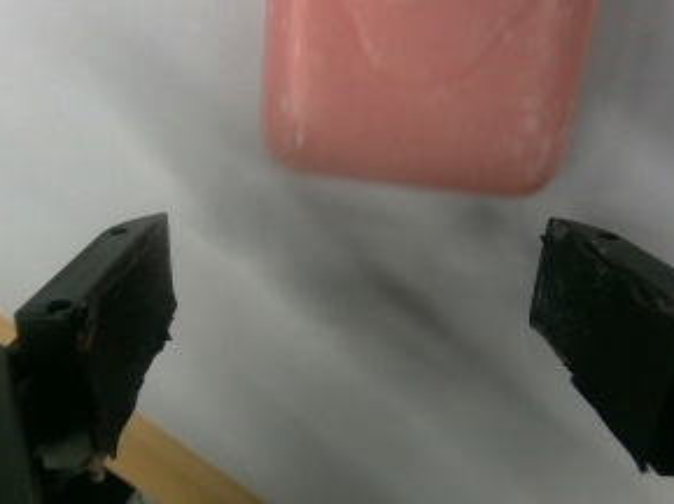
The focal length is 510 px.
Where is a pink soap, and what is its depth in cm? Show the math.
Location: (434, 59)
Opposite edges: (264, 70), (581, 70)
Span in the image = 581 - 264 = 317 px
True span ~ 5.4 cm
Depth = focal length * true span / span in the image = 510 * 5.4 / 317 = 8.7 cm
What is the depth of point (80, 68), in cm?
12.2
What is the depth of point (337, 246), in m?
0.128
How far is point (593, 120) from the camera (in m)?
0.111
